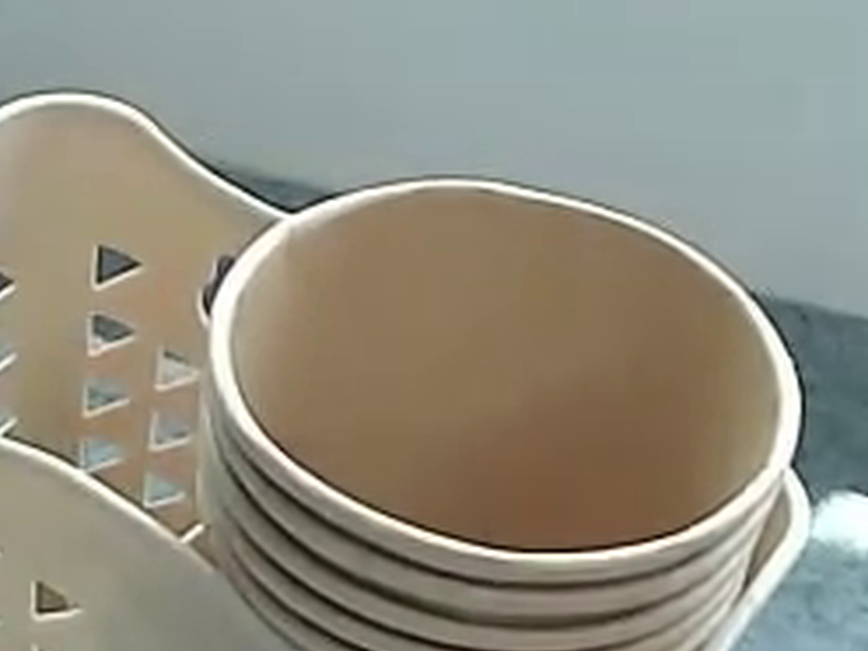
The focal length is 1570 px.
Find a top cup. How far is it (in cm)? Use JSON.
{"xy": [502, 383], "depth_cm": 23.5}
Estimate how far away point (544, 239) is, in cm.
22.1
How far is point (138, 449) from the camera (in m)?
0.309
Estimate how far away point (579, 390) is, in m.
0.231
